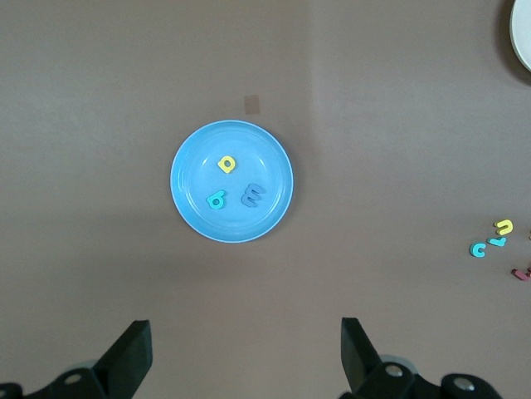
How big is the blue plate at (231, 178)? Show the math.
Actual size ≈ 19.9 cm
Edges: (170, 181), (293, 181)
Size in pixels = 293 - 170 = 123 px
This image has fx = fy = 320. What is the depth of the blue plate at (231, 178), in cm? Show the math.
Distance from the camera = focal length · actual size / size in pixels = 320 · 19.9 / 123 = 51.8 cm
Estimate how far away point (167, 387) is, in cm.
59.5
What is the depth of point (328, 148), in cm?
53.3
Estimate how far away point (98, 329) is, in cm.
58.1
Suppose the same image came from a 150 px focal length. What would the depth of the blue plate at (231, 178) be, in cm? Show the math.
Distance from the camera = focal length · actual size / size in pixels = 150 · 19.9 / 123 = 24.3 cm
